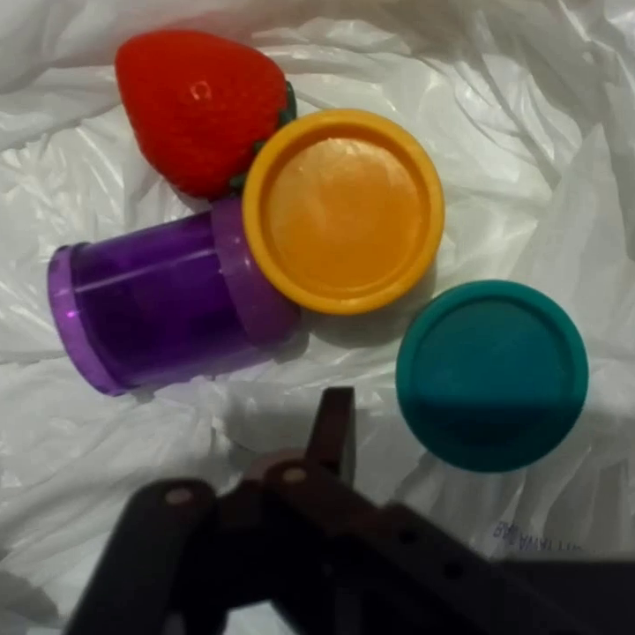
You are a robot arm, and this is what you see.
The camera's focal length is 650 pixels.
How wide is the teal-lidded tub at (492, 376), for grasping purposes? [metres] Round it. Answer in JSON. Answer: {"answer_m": 0.05}
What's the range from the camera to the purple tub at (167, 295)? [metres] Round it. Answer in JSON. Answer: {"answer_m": 0.18}
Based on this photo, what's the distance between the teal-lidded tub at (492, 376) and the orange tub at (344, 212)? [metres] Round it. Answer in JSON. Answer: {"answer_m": 0.06}
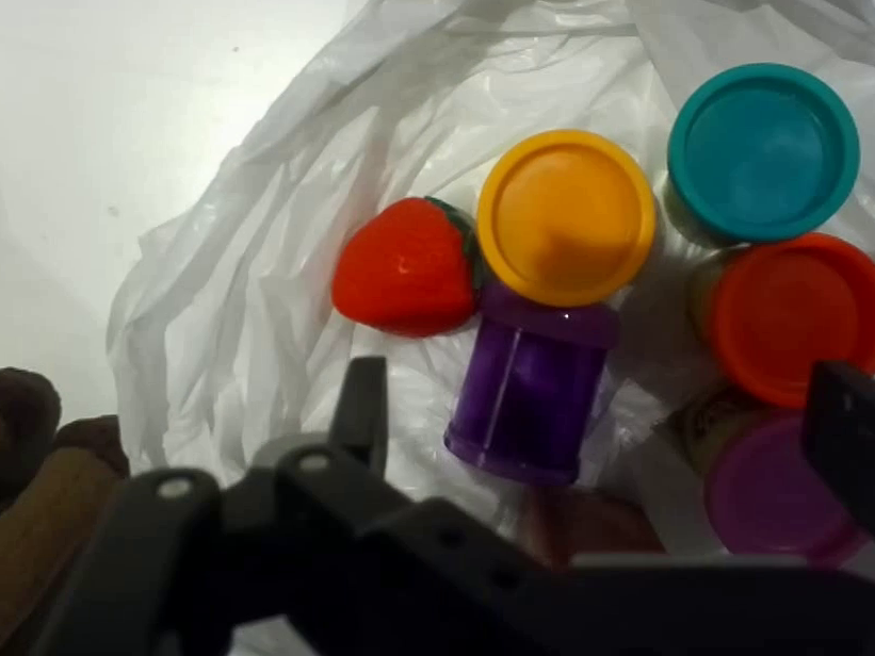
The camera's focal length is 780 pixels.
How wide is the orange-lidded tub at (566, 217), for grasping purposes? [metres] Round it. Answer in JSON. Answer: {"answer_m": 0.05}
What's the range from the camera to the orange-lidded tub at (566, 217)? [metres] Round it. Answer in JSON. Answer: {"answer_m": 0.23}
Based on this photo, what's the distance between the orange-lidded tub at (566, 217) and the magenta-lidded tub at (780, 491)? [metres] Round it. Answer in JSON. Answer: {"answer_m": 0.10}
